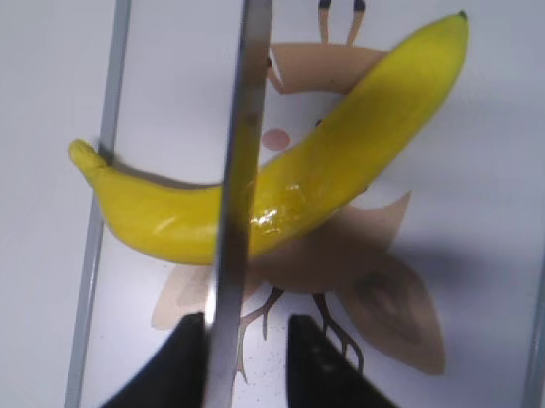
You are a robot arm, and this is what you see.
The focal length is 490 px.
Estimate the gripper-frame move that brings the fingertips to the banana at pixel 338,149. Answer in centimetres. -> Right 3.8 centimeters / up 3.2 centimeters / forward 9.9 centimeters.
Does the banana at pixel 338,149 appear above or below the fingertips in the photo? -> Above.
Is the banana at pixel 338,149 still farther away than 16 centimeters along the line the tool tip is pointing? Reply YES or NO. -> NO.
